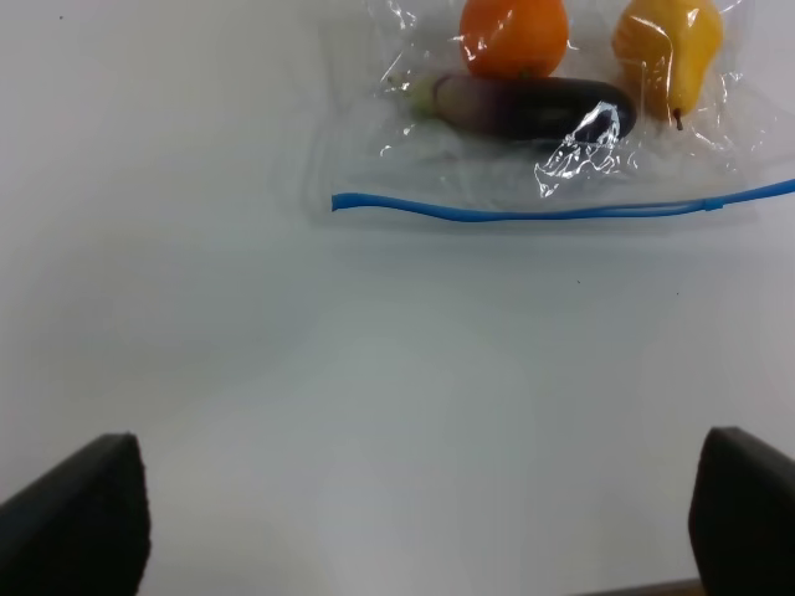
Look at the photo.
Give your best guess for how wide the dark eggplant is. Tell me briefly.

Roughly 4.3 cm.

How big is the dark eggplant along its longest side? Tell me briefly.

16.1 cm.

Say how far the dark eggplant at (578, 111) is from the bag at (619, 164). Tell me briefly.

About 5.7 cm apart.

